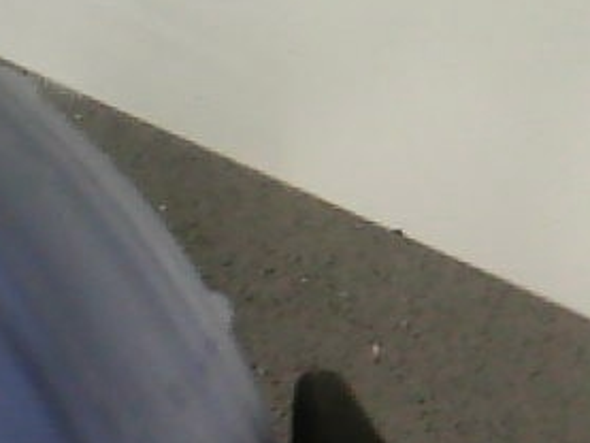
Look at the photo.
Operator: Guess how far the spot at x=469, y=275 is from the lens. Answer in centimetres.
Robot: 48.8 cm
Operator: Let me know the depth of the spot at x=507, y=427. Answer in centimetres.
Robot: 46.2 cm
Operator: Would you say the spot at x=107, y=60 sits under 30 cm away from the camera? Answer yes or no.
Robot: No
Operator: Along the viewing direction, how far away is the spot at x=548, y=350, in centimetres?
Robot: 49.5 cm
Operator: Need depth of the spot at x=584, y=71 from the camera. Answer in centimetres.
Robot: 38.8 cm
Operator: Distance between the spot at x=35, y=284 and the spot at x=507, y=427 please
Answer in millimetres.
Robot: 360 mm
